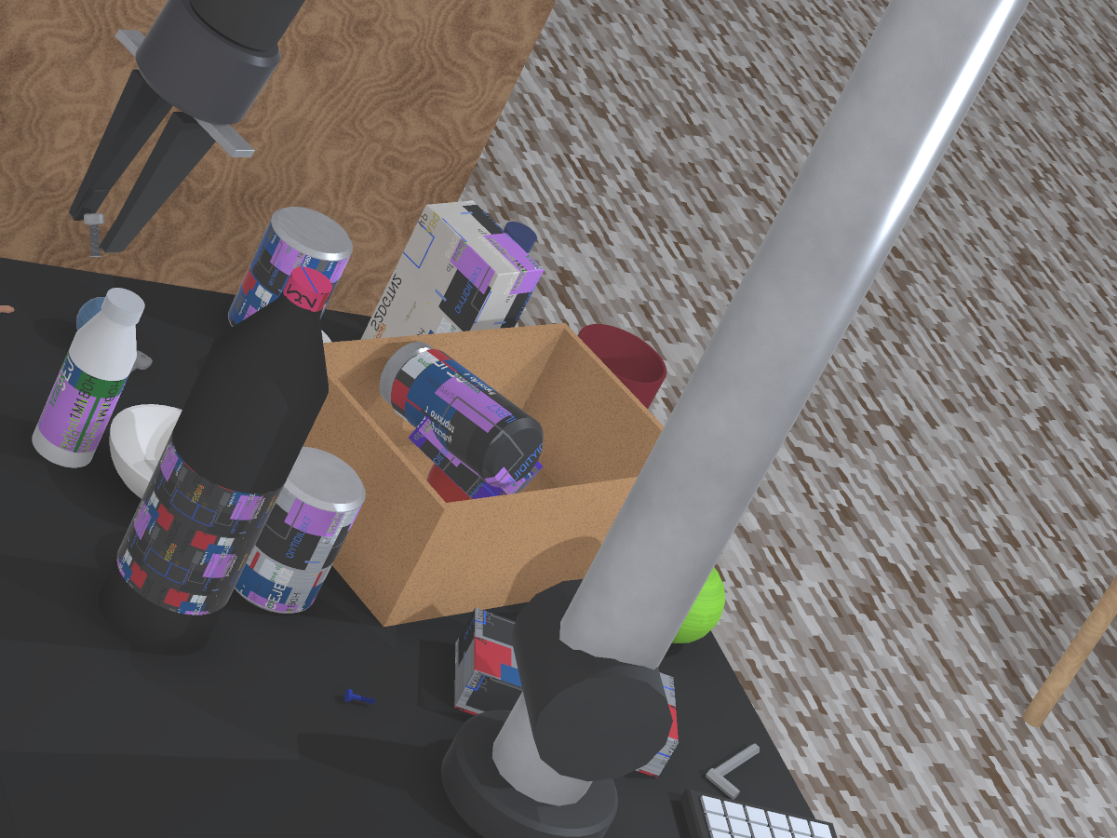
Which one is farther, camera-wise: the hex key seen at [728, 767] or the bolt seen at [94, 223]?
The hex key

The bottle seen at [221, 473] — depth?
Approximately 213 cm

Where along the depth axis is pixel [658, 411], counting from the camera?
Approximately 427 cm

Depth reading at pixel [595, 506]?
Approximately 243 cm

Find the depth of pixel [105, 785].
Approximately 207 cm

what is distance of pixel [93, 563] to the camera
Approximately 226 cm

